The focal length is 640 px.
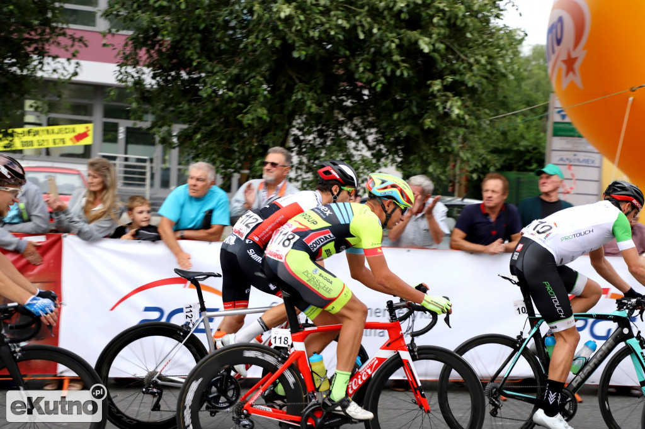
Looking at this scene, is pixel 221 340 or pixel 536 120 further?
pixel 536 120

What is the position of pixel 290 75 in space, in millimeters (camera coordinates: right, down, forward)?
(-483, -2076, 9477)

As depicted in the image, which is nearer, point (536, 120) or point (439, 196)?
point (439, 196)

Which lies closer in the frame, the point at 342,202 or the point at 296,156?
the point at 342,202

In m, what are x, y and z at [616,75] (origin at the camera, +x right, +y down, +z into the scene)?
(3.53, -1.67, 7.64)

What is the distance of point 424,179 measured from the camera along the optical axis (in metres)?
6.21

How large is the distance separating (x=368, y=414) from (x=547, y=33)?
26.1ft

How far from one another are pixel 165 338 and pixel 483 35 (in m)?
7.18

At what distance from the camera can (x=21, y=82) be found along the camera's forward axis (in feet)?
34.3

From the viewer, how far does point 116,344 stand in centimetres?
440

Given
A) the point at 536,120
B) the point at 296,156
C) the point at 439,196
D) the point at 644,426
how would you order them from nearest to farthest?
1. the point at 644,426
2. the point at 439,196
3. the point at 296,156
4. the point at 536,120

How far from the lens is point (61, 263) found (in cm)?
534

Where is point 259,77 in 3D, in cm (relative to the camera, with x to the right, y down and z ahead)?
(-87, -190, 881)

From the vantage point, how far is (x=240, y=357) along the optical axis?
12.5 feet

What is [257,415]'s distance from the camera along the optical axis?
3.86 m

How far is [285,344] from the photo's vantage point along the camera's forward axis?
394cm

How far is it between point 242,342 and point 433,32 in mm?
6032

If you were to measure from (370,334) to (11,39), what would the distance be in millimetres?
7973

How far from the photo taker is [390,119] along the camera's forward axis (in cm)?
965

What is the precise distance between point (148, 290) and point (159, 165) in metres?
18.5

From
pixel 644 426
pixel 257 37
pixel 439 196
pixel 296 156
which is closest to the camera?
pixel 644 426

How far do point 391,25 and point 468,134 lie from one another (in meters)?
2.27

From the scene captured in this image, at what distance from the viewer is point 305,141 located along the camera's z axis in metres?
10.1
